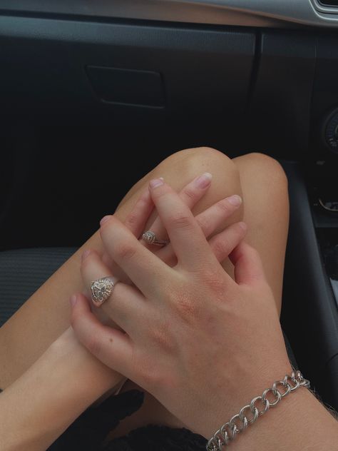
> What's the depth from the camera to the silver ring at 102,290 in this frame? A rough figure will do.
0.42 meters
